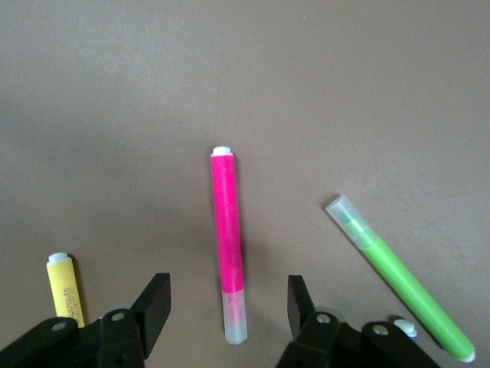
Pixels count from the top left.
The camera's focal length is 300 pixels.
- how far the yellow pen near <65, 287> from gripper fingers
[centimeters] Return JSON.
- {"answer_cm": 12.8}
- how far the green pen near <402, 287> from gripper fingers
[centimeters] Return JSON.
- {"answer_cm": 11.0}
